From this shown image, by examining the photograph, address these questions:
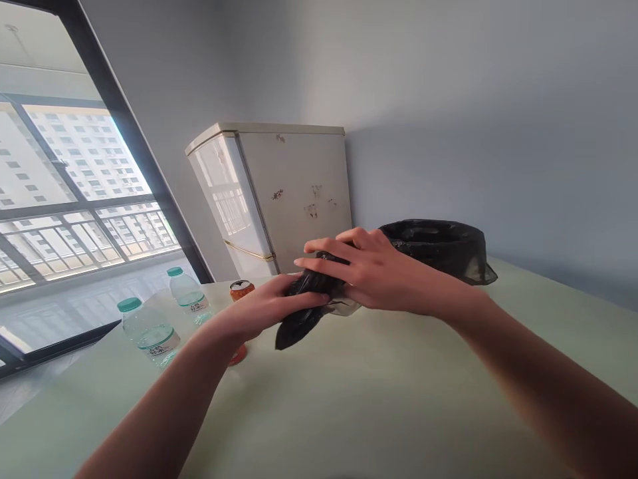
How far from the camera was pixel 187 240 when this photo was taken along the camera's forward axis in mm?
1486

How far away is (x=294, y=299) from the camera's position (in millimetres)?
208

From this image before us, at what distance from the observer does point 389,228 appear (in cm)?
53.3

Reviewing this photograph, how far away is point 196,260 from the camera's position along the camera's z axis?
1581mm

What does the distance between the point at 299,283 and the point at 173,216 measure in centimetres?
156.9

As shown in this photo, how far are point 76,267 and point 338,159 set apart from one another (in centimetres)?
386.8

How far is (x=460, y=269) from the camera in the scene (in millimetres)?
388

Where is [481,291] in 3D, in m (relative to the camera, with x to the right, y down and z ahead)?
(0.161, 0.069, 0.219)

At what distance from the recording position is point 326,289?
9.48 inches

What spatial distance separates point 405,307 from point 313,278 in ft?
0.340

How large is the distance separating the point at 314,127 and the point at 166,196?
1.148 metres

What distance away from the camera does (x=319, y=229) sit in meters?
0.947

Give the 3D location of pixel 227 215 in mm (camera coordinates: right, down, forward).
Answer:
(-552, -185, 1195)

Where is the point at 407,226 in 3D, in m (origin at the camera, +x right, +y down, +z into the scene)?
(0.222, -0.044, 0.542)

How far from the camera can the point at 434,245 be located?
0.379 m

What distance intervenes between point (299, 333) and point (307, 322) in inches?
0.75

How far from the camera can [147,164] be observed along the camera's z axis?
1196 millimetres

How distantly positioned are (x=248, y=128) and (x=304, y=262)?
2.134ft
